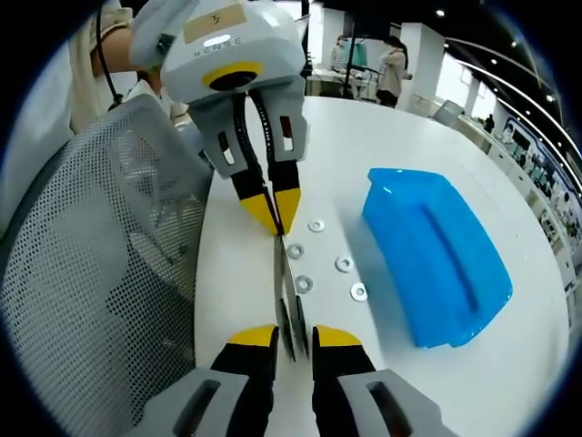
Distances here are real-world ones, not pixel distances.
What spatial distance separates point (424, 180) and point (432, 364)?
7.62 inches

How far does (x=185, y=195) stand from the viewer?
0.666 ft

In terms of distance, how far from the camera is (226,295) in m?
0.142

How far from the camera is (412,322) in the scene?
0.122 metres

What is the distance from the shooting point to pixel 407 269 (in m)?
0.130

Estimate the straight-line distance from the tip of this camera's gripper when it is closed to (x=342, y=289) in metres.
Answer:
0.046

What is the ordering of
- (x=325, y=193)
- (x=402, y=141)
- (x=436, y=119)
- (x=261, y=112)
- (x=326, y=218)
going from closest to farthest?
(x=261, y=112)
(x=326, y=218)
(x=325, y=193)
(x=402, y=141)
(x=436, y=119)

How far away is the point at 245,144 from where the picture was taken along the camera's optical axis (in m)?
0.123

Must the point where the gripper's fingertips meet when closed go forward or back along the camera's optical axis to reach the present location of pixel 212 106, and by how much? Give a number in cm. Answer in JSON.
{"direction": "back", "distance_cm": 2.6}

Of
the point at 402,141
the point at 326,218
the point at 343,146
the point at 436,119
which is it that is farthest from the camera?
the point at 436,119

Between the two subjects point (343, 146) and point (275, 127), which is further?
point (343, 146)

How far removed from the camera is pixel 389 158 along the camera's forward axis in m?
0.289

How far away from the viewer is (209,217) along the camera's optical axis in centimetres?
19.0

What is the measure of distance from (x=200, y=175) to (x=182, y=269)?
0.125 meters

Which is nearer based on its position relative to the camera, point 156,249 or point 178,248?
point 156,249

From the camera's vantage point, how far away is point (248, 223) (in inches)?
7.37

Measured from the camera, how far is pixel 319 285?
15.1cm

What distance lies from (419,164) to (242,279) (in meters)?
0.362

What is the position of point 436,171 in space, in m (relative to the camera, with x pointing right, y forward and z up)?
(0.286, 0.288, 0.123)

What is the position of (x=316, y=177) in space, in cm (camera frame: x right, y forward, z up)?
(2.9, 23.8, 7.2)

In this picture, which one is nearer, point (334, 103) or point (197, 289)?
point (197, 289)

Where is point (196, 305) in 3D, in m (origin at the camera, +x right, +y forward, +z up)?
(-0.078, 0.134, -0.058)

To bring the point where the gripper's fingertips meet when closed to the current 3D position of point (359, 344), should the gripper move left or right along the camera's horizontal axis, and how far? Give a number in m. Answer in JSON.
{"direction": "right", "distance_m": 0.028}

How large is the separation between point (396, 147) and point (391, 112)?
0.379m

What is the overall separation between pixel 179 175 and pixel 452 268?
33.6 cm

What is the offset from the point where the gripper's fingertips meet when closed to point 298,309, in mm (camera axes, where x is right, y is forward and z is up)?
(0, 11, 4)

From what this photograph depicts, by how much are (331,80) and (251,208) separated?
2.069 m
